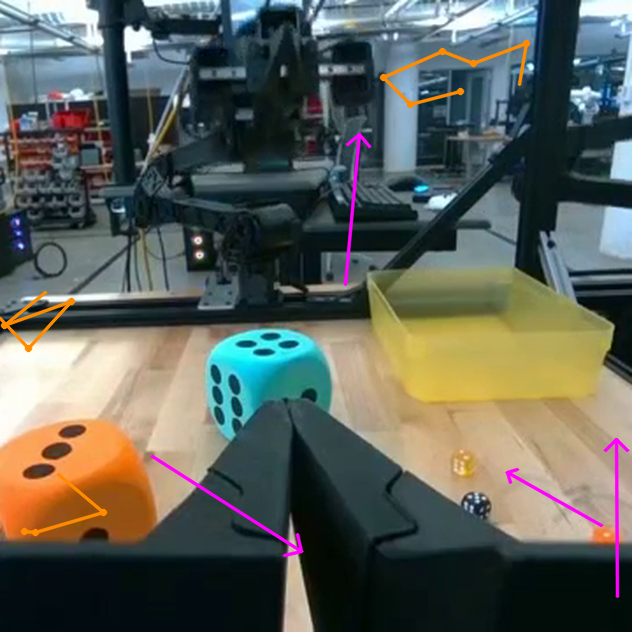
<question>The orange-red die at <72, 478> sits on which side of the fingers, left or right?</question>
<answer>Left</answer>
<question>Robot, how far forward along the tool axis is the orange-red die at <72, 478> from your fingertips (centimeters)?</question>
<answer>15.9 centimetres</answer>
